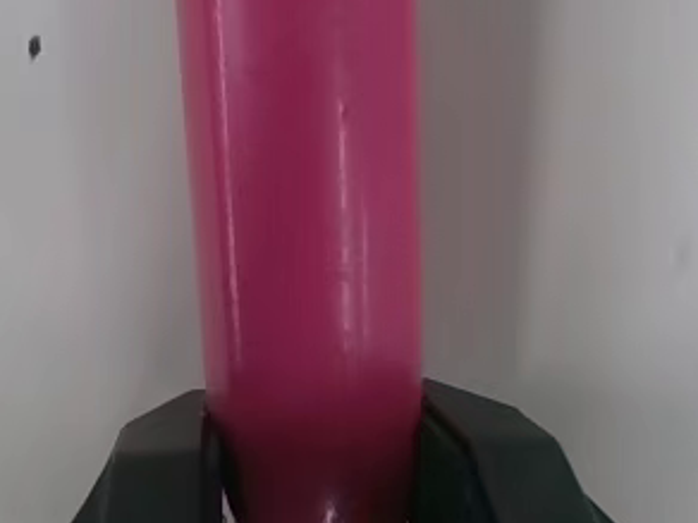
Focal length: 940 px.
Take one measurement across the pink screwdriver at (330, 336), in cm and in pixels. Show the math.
True span ≈ 2.0 cm
Edge pixels: (205, 339), (420, 335)
Span in pixels = √((420 - 205)² + (339 - 335)²) = 215 px
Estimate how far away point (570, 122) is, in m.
0.09
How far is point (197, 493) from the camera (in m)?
0.07
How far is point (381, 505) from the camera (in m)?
0.09
